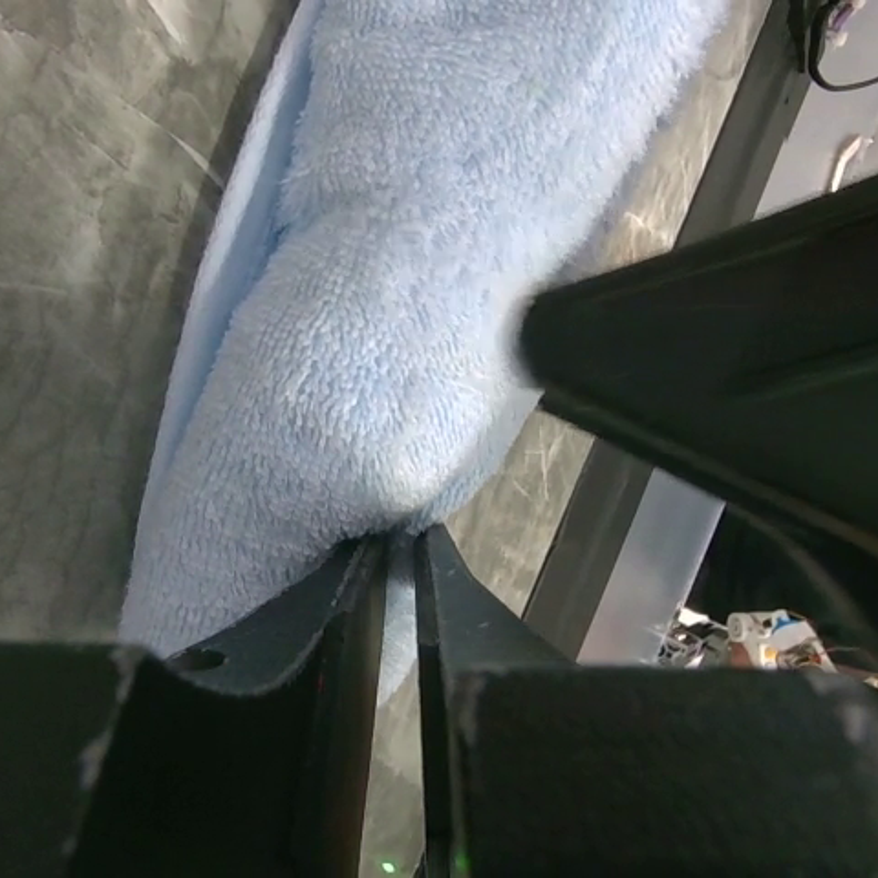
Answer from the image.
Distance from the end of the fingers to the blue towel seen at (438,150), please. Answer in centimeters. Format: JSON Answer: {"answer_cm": 7.4}
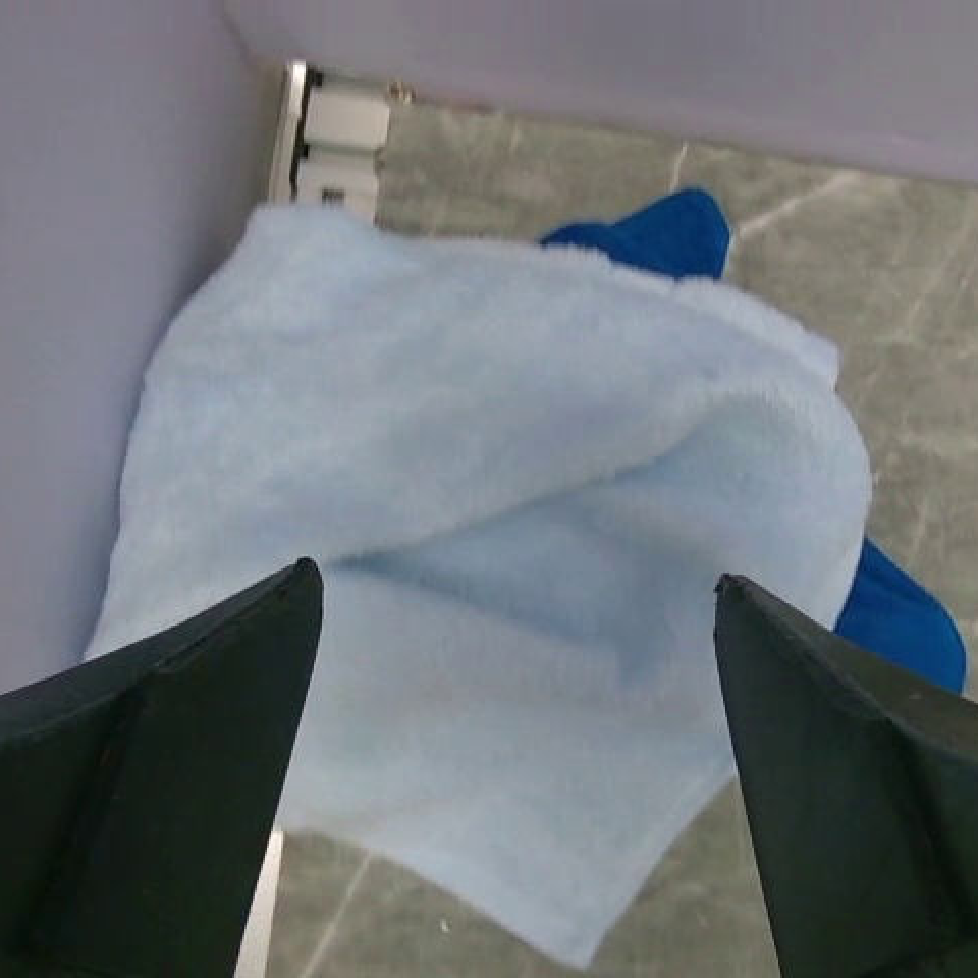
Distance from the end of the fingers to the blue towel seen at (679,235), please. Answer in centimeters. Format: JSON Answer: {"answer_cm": 19.5}
